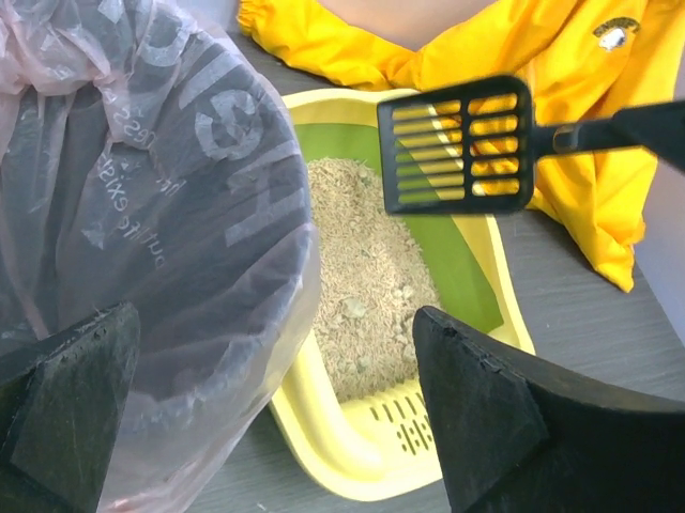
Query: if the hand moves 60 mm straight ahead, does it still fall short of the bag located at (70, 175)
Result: Yes.
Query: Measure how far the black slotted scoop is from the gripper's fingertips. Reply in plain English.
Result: Distance from the fingertips to the black slotted scoop: 267 mm.
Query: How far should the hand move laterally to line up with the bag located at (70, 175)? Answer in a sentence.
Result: The TCP must translate sideways to align with the bag located at (70, 175), by 126 mm left.
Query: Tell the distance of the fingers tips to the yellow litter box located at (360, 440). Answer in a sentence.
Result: The yellow litter box is located 227 mm from the end effector's fingertips.
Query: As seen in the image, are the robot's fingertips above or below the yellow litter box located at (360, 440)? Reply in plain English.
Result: The robot's fingertips appear above the yellow litter box located at (360, 440) in the image.
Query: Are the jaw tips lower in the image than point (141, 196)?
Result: Yes.
